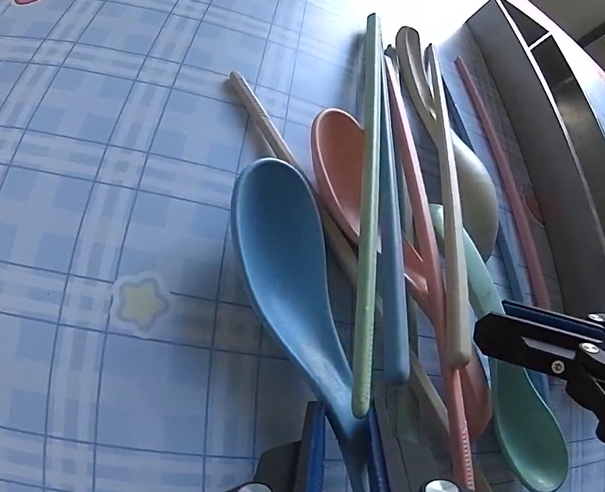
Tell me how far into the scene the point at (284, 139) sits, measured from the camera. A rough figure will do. 17cm
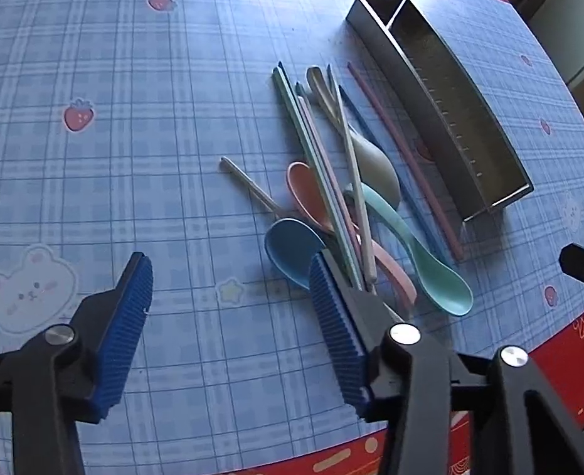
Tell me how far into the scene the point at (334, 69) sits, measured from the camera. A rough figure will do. 37cm
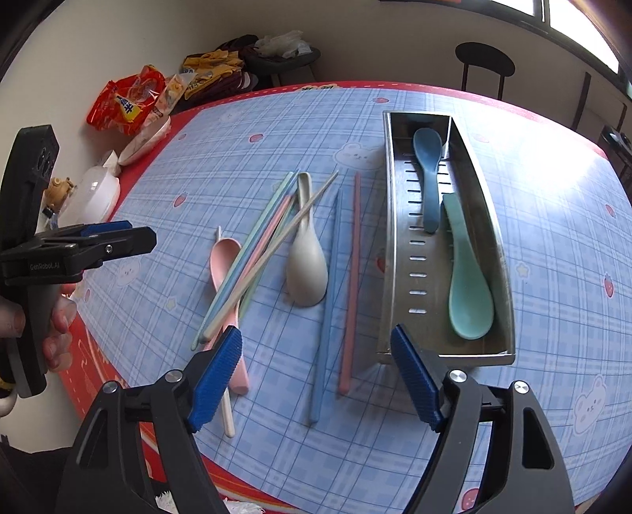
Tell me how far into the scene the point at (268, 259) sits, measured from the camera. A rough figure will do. 23cm
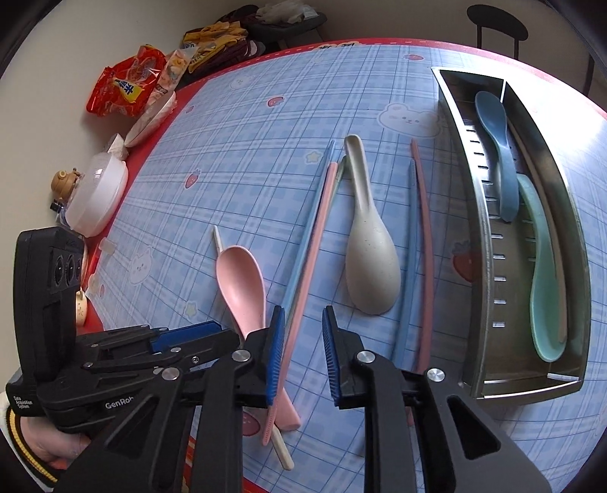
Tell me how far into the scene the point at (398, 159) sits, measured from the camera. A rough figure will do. 18cm
